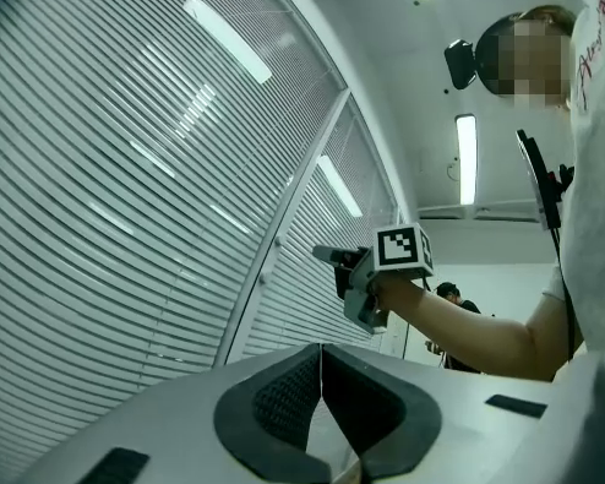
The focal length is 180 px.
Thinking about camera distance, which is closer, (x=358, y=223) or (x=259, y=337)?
(x=259, y=337)

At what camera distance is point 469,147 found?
4.045ft

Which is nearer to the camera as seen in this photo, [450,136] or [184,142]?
[184,142]

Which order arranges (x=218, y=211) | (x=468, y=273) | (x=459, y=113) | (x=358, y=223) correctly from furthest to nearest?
(x=468, y=273) → (x=459, y=113) → (x=358, y=223) → (x=218, y=211)

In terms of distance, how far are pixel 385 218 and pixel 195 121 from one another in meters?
1.305

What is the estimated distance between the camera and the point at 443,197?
2.457 m

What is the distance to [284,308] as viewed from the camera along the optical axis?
54.3 centimetres

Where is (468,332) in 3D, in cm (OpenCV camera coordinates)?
(22.3, 12.0, 17.5)

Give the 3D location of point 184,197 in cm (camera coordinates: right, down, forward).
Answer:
(-25.5, -9.7, 36.7)

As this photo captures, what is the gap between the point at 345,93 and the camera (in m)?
0.927

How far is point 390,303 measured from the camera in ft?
0.786

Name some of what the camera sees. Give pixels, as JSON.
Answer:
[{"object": "person", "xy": [453, 297]}]

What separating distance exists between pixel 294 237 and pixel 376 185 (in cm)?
92.4

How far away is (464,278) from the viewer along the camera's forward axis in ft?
7.028

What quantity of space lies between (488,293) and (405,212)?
73.19 inches

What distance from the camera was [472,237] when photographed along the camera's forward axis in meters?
2.411

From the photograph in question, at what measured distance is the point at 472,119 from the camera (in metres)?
1.039

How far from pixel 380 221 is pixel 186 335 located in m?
1.254
